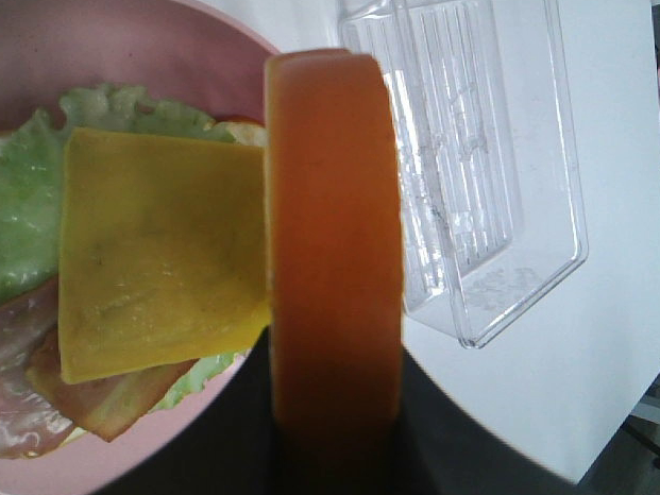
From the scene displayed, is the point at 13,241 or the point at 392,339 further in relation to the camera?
the point at 13,241

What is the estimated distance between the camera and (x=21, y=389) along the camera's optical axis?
0.17 m

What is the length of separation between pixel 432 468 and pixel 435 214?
203mm

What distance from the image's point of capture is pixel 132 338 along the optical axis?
17.9cm

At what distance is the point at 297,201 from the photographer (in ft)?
0.26

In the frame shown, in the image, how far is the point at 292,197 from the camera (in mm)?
79

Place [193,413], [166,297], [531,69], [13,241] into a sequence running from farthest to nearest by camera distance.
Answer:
[531,69] → [193,413] → [166,297] → [13,241]

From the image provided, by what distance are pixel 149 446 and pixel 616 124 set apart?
0.47m

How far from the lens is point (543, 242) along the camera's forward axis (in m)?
0.37

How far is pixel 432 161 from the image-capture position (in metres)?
0.25

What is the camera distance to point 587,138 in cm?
44.7

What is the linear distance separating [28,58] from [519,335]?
1.183 ft

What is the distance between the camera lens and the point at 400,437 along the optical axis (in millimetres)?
78

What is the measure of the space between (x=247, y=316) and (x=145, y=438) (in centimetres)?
6.6

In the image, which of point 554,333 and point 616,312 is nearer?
point 554,333

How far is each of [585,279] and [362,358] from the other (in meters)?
0.44

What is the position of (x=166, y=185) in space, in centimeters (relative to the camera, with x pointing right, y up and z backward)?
(-5.7, 2.2, -18.1)

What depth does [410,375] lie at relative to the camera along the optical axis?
0.308 feet

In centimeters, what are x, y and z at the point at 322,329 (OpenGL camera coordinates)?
(-0.1, -1.2, -8.0)

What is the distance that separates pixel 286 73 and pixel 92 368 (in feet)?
0.42

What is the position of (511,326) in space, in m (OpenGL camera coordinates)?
(0.135, -0.059, -0.397)

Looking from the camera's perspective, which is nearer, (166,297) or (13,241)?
(13,241)

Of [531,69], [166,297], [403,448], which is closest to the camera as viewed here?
[403,448]
